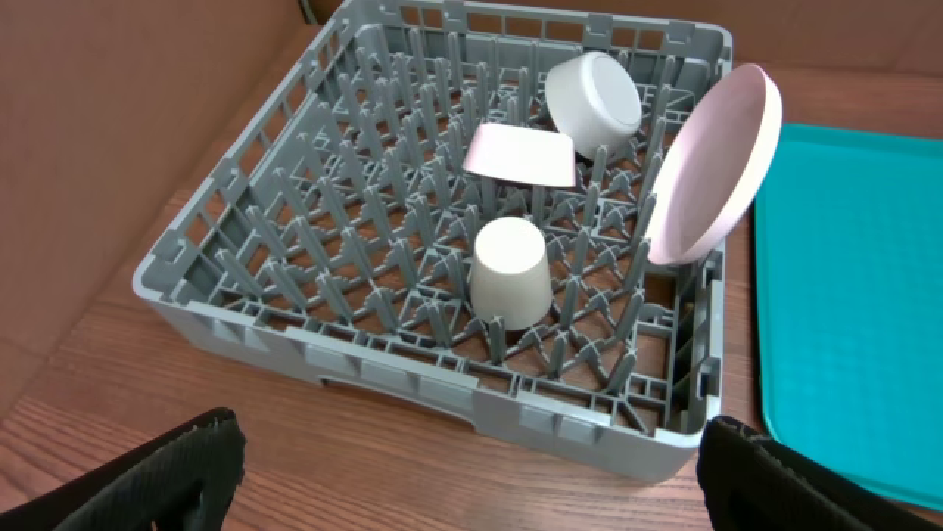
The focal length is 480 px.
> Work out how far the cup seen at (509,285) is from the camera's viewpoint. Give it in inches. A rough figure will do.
15
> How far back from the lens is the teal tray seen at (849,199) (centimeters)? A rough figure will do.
53
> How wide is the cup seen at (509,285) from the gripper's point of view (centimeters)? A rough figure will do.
6
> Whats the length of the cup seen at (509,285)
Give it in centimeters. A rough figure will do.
10
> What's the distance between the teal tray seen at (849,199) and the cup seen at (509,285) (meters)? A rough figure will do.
0.42
